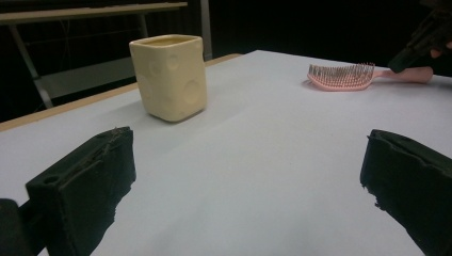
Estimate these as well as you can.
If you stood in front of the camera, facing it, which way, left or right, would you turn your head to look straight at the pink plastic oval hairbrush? left
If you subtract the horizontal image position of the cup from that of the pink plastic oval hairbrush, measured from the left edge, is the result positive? yes
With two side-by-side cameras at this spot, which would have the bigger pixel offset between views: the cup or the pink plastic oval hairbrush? the cup
